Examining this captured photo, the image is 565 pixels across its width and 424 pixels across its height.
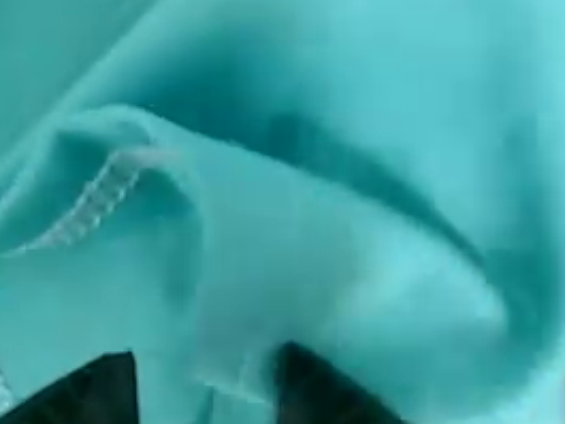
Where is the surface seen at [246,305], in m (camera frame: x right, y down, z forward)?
(-0.004, 0.011, 0.116)

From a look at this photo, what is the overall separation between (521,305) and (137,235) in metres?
0.048

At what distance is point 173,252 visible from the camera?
122 mm

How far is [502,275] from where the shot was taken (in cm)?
12.0

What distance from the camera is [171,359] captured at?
12.7 cm

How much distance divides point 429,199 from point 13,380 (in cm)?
6.1

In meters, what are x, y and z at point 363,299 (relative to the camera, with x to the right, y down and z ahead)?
(0.010, 0.011, 0.117)

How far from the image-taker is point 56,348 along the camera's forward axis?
127 mm

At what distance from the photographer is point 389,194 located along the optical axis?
115mm

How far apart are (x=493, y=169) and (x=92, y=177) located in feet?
0.156

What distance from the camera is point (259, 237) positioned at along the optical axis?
0.112 metres

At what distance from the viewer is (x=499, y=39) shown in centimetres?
10.8

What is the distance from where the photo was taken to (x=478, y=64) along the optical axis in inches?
4.31

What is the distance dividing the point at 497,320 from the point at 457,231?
0.013m

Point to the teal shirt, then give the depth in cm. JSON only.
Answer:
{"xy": [367, 26], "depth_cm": 10.7}
